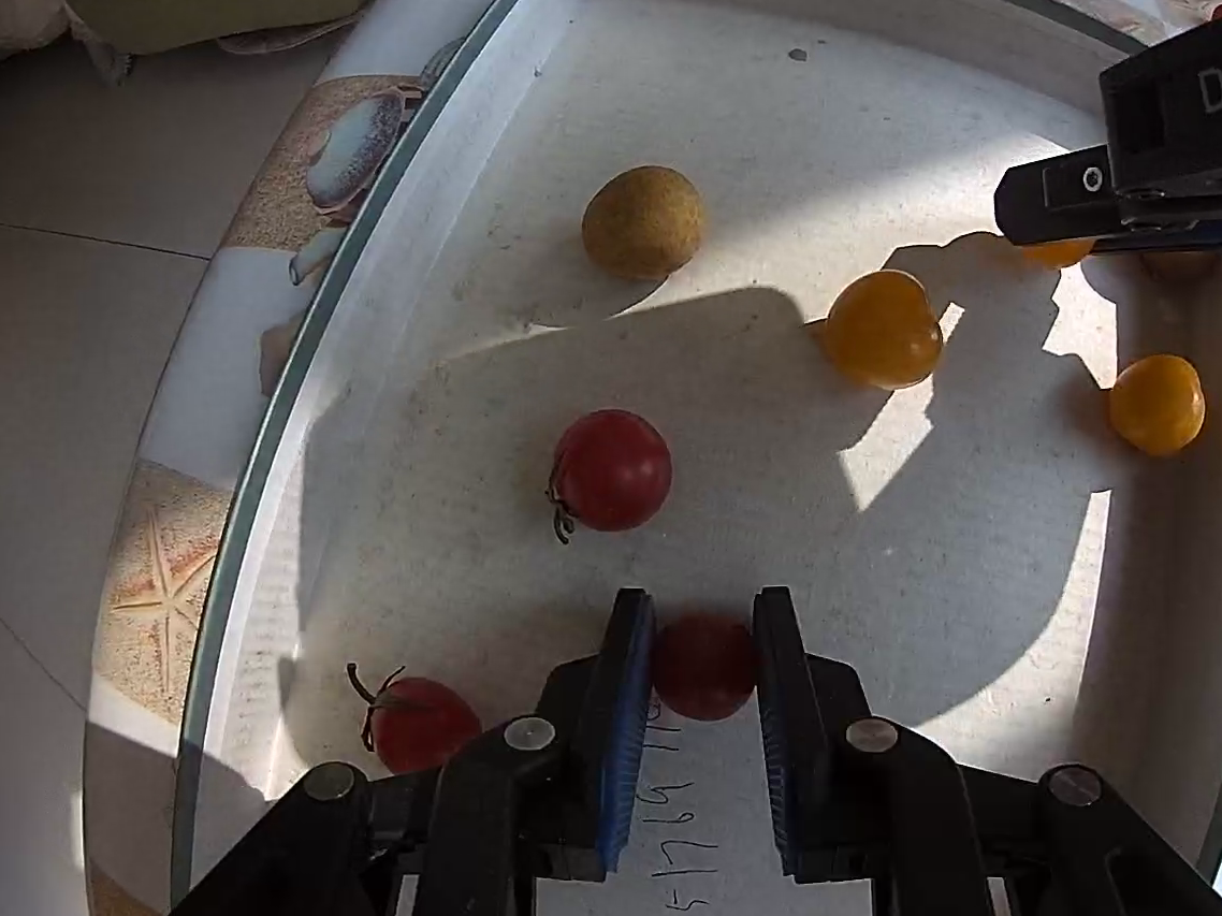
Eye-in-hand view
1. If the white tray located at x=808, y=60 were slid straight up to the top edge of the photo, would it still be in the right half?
yes
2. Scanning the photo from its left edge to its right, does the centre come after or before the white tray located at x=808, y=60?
before
